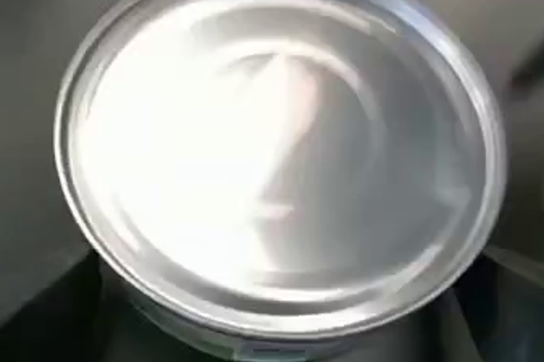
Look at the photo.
| Image up/down needed from the tool axis for the silver lid | Up |
